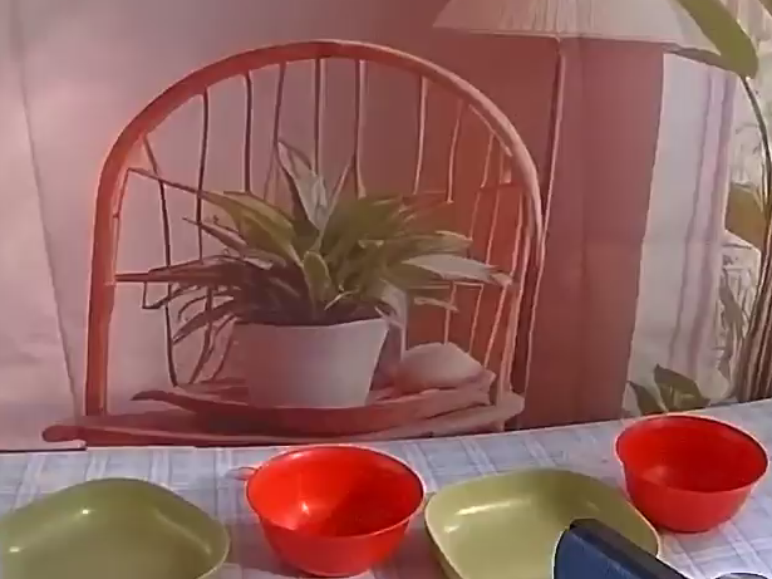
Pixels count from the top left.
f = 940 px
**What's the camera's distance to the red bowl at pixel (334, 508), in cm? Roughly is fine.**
67 cm

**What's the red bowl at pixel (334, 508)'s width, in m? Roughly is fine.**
0.11 m

